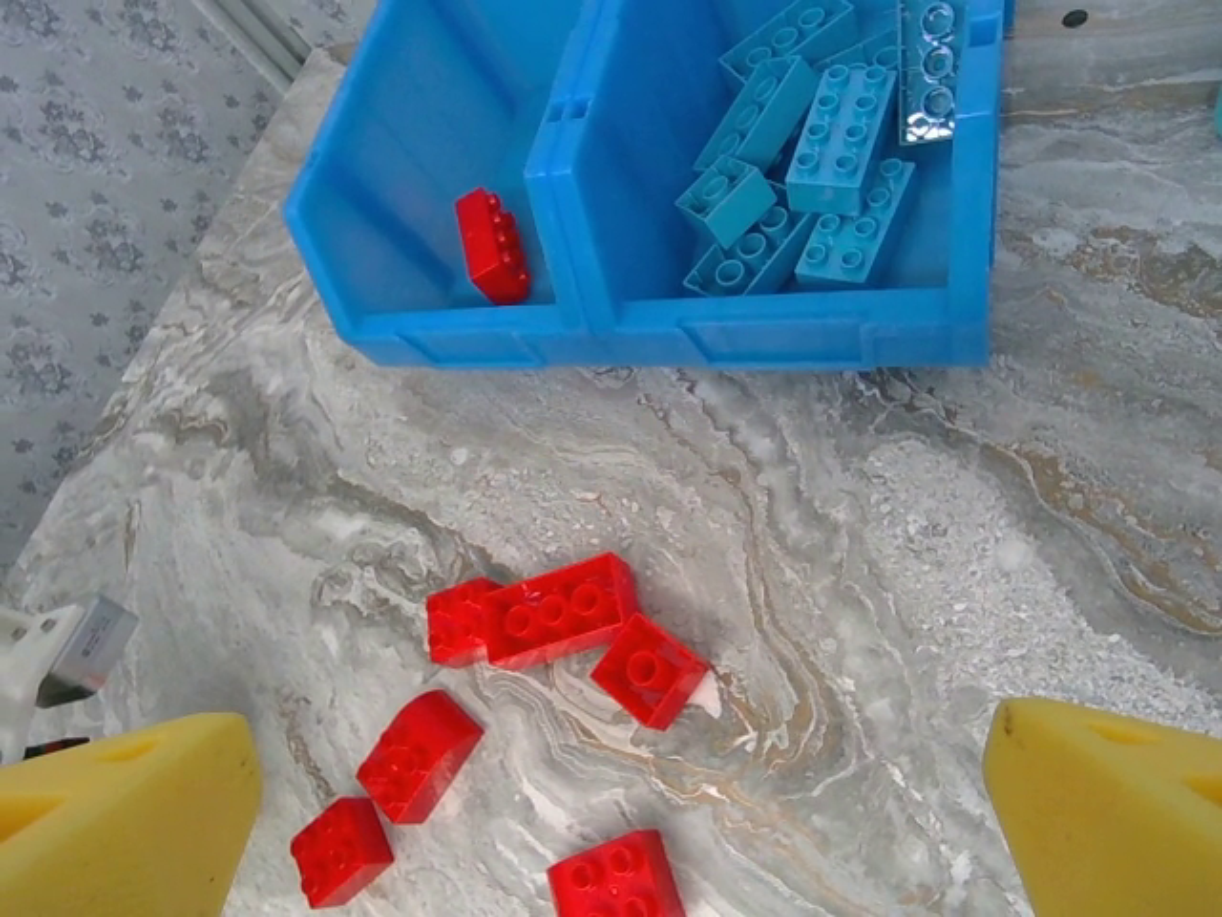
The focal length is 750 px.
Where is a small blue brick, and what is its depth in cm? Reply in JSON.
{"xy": [842, 134], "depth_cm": 30.8}
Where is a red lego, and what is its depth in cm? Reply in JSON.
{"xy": [340, 851], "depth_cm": 30.8}
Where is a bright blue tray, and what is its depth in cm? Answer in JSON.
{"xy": [569, 106], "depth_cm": 29.1}
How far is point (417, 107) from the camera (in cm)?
41.2
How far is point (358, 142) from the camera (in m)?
0.377
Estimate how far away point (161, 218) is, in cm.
63.7
